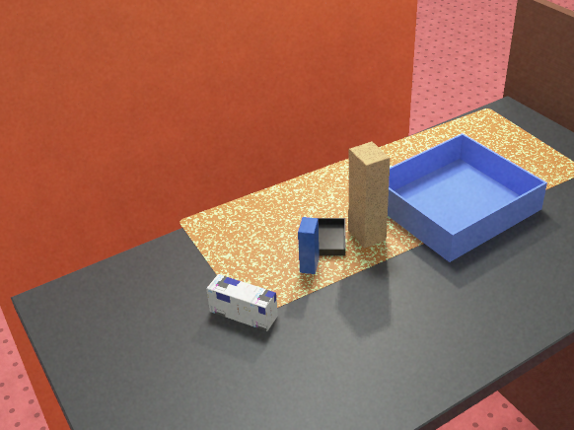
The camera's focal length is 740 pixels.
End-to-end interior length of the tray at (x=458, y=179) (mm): 207 millimeters
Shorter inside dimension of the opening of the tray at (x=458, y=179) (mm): 184 millimeters
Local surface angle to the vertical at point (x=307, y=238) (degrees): 1°
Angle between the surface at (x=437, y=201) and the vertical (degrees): 90°
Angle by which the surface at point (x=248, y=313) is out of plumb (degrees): 0°
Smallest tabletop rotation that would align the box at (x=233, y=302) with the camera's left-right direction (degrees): 27°
